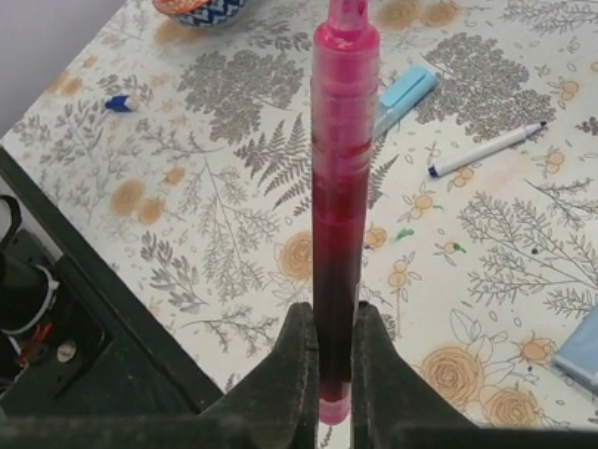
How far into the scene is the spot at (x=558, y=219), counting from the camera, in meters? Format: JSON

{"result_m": 0.360}

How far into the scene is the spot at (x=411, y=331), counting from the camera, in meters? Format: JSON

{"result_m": 0.373}

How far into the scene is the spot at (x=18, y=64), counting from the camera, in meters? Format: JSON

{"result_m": 0.742}

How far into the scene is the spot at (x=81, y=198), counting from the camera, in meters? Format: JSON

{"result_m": 0.599}

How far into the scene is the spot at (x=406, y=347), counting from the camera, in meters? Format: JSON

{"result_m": 0.369}

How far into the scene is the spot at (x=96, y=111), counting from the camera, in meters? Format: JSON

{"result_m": 0.660}

